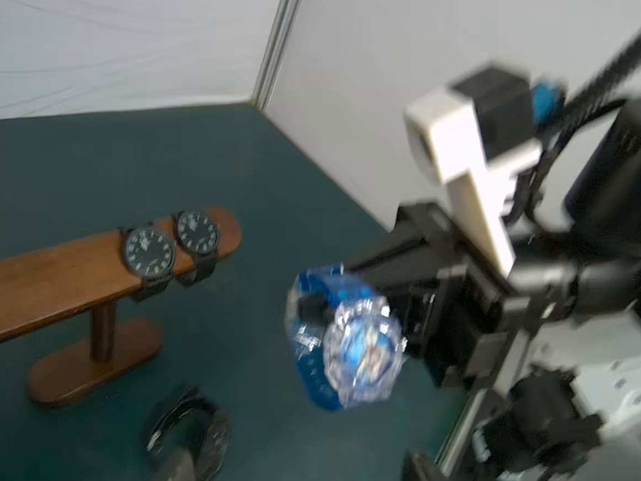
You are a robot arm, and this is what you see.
Moving the translucent blue-strapped watch at (343,330) toward the black watch at (196,229): is that a move to the left or to the right in this view?
left
Is the black watch at (196,229) farther from the camera or closer to it than the translucent blue-strapped watch at (343,330)?
farther
To put the translucent blue-strapped watch at (343,330) at the black watch at (196,229), which way in the frame must it move? Answer with up or down.
up
